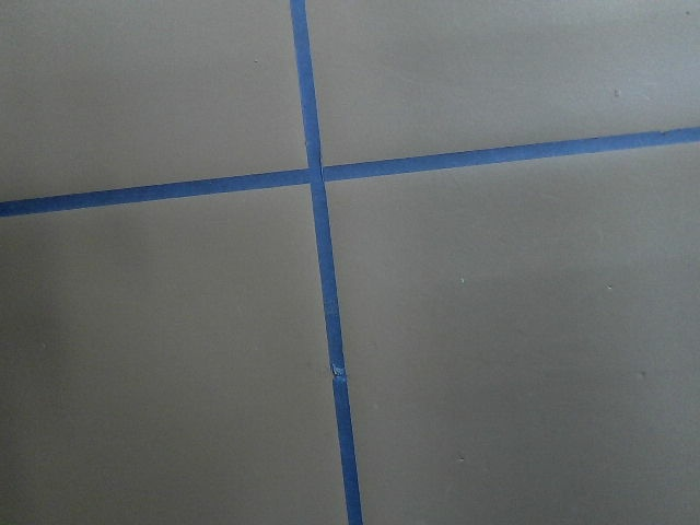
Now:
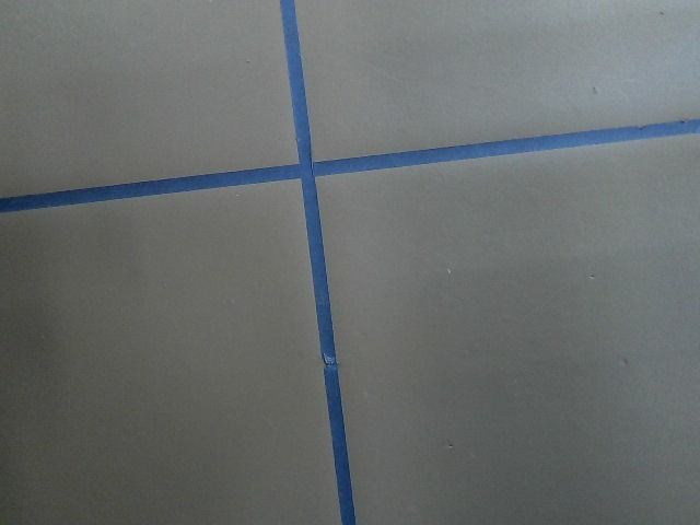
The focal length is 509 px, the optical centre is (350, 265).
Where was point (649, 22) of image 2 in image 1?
[674, 22]
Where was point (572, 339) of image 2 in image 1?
[588, 351]
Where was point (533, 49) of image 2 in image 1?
[552, 50]
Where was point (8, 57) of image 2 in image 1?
[7, 55]
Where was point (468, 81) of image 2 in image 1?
[485, 83]
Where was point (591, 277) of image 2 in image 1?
[609, 287]
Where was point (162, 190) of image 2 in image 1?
[167, 195]
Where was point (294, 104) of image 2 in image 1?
[304, 106]
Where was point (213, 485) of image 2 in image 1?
[219, 496]
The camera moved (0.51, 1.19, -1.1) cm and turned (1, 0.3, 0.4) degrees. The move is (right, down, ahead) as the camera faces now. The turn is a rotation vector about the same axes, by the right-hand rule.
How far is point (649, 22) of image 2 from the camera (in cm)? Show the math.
Same point in image 1: (674, 22)
Lens distortion: small
Corrected for the turn = (674, 22) rotated by (-1, -0.3, -0.4) degrees = (666, 31)
Shift in x = 666 − 649 = 17 px
Pixels from centre = 666 − 350 = 316 px
Depth = (focal length × move right − pixels from centre × move ahead) ÷ shift = (509 × 0.51 − 316 × (-1.1)) ÷ 17 = (259.59 − (-347.6)) ÷ 17 = 607.19 ÷ 17 = 35.7 cm
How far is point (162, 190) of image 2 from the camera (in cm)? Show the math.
Same point in image 1: (167, 195)
Lens distortion: small
Corrected for the turn = (167, 195) rotated by (-1, -0.3, -0.4) degrees = (164, 205)
Shift in y = 205 − 190 = 15 px
Pixels from centre = 205 − 265 = -60 px
Depth = (focal length × move down − pixels from centre × move ahead) ÷ shift = (509 × 1.19 − (-60) × (-1.1)) ÷ 15 = (605.71 − 66) ÷ 15 = 539.71 ÷ 15 = 36.0 cm
